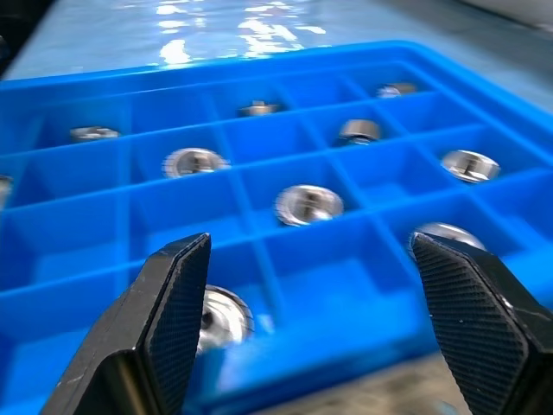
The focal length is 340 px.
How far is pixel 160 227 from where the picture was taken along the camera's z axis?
0.603 ft

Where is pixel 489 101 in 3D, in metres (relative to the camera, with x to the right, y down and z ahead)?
(0.141, -0.070, 0.219)

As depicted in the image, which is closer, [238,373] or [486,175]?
[238,373]

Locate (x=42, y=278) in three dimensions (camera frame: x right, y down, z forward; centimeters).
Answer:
(-11.3, 3.4, 16.5)

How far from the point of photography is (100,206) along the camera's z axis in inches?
6.65

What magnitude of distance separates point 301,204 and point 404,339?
0.091m

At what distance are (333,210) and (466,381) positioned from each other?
0.351 feet

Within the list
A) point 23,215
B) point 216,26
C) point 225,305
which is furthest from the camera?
point 216,26

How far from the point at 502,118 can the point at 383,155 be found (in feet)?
0.267

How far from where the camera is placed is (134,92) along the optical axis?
0.230m

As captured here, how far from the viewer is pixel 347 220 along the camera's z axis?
15.7cm

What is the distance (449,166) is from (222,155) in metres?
0.138

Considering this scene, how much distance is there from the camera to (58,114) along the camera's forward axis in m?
0.222

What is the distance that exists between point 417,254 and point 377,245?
5.8 cm

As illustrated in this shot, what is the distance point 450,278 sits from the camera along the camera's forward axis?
0.083 metres

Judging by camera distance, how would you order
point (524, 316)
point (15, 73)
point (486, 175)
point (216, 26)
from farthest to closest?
point (216, 26) → point (15, 73) → point (486, 175) → point (524, 316)

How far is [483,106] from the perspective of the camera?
22.3cm

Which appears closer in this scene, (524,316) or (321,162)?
(524,316)

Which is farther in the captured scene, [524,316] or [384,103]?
[384,103]

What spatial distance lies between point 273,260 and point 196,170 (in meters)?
0.077

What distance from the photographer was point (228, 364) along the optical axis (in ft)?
0.298

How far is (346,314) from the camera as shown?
0.102m

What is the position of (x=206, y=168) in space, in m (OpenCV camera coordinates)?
(-0.039, -0.024, 0.200)
